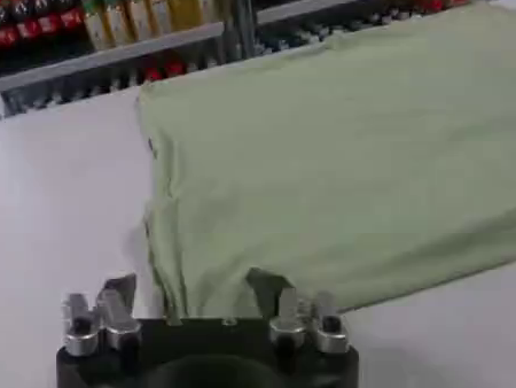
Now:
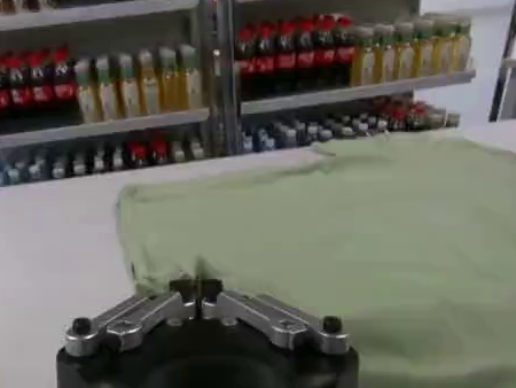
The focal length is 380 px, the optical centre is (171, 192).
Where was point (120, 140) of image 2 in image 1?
[135, 67]
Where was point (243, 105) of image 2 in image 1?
[260, 13]
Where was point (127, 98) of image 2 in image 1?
[137, 19]
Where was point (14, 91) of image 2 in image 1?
[20, 25]
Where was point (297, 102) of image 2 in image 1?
[318, 4]
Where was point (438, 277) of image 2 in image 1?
[463, 146]
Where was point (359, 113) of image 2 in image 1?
[389, 9]
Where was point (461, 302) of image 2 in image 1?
[486, 165]
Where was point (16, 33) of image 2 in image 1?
out of view
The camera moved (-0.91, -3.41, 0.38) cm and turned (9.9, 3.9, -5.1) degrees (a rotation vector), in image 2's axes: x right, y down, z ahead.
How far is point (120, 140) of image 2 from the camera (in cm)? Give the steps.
Match in image 1: (135, 67)
Lens distortion: small
With the camera's turn undone = (135, 67) rotated by (-9.9, -3.9, 5.1) degrees = (119, 132)
Shift in y = 132 - 140 = -8 px, too small to triangulate
Estimated depth ≈ 151.5 cm
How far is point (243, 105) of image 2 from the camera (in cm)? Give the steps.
Match in image 1: (260, 13)
Lens distortion: small
With the camera's turn undone = (260, 13) rotated by (-9.9, -3.9, 5.1) degrees = (240, 96)
Shift in y = 96 - 105 = -9 px, too small to triangulate
Estimated depth ≈ 130.6 cm
